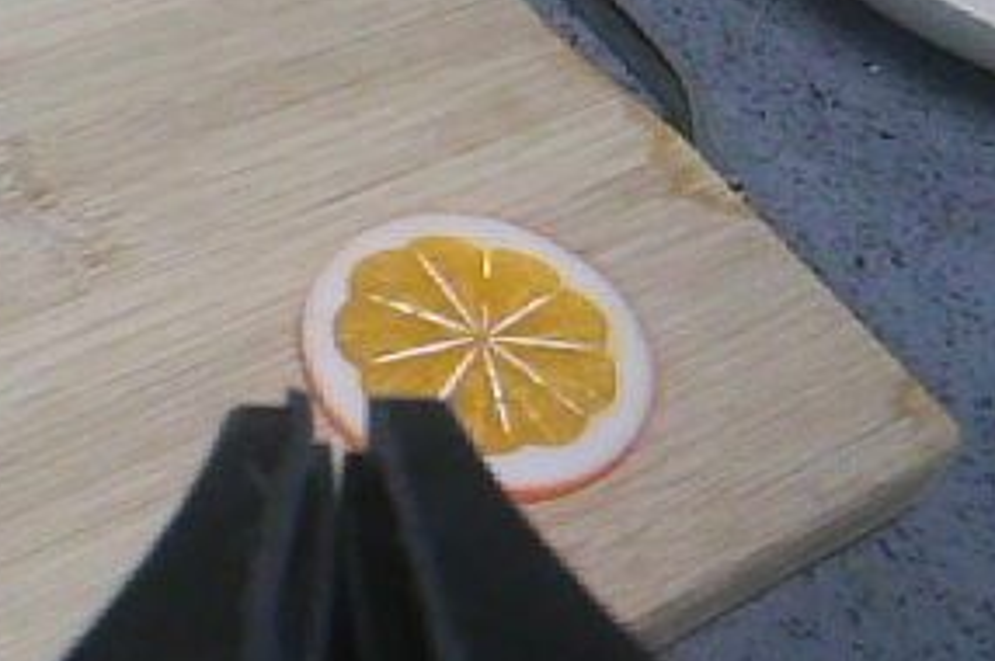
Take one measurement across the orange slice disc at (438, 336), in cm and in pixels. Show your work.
Real size ≈ 5.9 cm
Edge pixels: (311, 296), (649, 404)
Apparent size = √((649 - 311)² + (404 - 296)²) = 355 px
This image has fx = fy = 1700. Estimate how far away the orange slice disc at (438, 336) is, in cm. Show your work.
Distance from the camera = focal length · real size / apparent size = 1700 · 5.9 / 355 = 28.3 cm
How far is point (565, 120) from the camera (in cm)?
33.0
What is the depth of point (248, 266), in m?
0.295
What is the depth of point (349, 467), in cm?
12.2
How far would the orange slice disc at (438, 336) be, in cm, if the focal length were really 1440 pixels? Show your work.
Distance from the camera = focal length · real size / apparent size = 1440 · 5.9 / 355 = 23.9 cm
